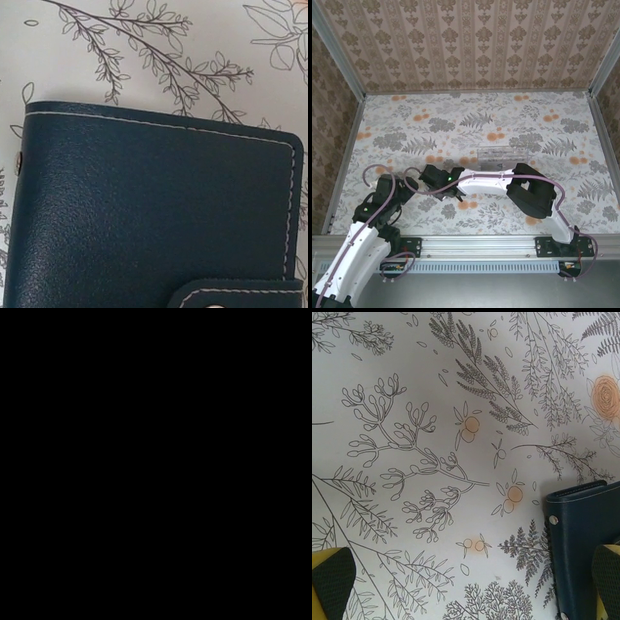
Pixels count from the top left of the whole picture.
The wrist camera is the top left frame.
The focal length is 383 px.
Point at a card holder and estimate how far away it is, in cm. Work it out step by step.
Pixel: (149, 227)
Edges: (10, 236), (294, 258)
Apparent size = sqrt((294 - 10)**2 + (258 - 236)**2) = 285 px
True size ~ 7.5 cm
Distance from the camera = focal length * true size / apparent size = 383 * 7.5 / 285 = 10.1 cm
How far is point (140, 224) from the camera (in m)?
0.10
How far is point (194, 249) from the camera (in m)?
0.10
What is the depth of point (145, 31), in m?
0.12
